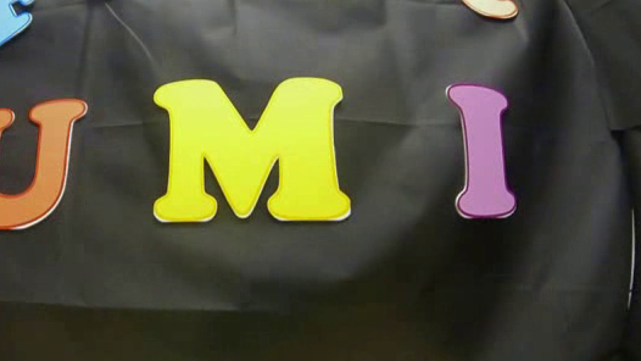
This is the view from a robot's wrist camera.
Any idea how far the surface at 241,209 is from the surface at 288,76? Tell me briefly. Estimated: 30.4cm.
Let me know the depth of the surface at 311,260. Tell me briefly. 66.8cm from the camera.
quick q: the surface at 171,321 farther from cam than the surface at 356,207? Nope
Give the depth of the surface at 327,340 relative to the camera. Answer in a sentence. The surface at 327,340 sits about 65.3cm away.
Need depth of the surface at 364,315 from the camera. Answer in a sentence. That's 68.4cm.
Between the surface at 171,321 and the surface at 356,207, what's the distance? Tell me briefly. Best guess: 40.0cm.
